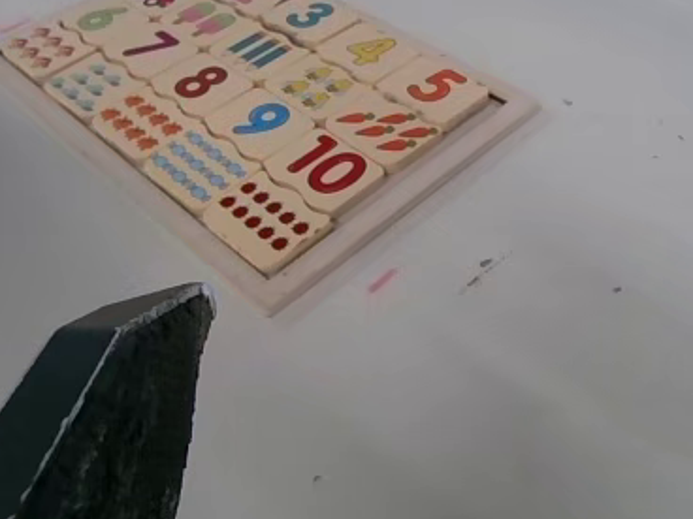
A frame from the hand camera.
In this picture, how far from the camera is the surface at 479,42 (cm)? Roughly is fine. 29 centimeters
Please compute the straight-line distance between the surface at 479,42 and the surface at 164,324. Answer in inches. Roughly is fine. 9 inches
